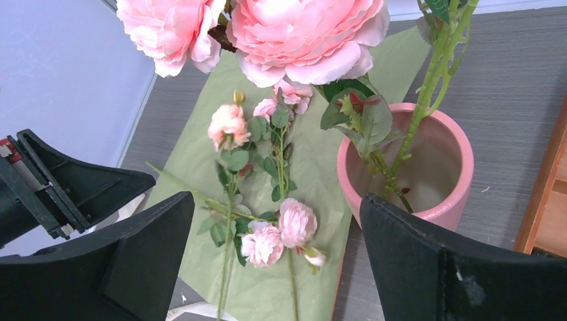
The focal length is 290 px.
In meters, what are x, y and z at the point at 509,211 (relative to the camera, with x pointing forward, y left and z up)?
(0.385, -0.309, -0.064)

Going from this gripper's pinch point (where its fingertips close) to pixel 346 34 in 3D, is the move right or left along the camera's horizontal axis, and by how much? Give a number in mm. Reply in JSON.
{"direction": "right", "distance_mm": 30}

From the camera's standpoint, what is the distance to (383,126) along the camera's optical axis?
0.561ft

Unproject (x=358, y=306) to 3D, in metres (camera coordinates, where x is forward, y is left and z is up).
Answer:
(0.420, -0.114, -0.208)

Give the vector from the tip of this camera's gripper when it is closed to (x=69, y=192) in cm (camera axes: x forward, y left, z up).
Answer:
(11.1, 18.9, -0.8)

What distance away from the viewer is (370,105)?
0.542ft

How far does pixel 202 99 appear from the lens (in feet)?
2.262

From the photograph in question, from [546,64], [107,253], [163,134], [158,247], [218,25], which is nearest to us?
[107,253]

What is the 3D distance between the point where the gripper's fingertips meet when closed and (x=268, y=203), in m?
0.386

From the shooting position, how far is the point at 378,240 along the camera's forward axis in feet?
0.401

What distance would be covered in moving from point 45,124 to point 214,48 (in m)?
0.739

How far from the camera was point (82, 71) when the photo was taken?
0.712 m

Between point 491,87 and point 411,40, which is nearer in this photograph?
point 491,87

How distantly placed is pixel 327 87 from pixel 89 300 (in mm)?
148

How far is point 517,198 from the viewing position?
0.386 metres

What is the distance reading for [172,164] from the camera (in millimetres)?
660

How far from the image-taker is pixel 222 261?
1.732 feet

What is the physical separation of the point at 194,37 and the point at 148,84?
0.777m

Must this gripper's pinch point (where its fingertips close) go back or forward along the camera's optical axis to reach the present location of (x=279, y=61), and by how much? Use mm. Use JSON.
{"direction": "back", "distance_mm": 23}

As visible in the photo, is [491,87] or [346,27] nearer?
[346,27]

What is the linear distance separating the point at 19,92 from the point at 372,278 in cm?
78.5

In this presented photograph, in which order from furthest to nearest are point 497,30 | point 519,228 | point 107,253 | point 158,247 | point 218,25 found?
point 497,30 > point 519,228 > point 218,25 > point 158,247 > point 107,253

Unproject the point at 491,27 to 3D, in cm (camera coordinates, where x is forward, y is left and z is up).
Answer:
(47.4, -35.2, 22.6)

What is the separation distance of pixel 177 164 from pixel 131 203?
142 mm

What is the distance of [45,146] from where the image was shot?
0.824ft

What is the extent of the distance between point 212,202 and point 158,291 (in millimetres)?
481

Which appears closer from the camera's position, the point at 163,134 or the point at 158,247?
the point at 158,247
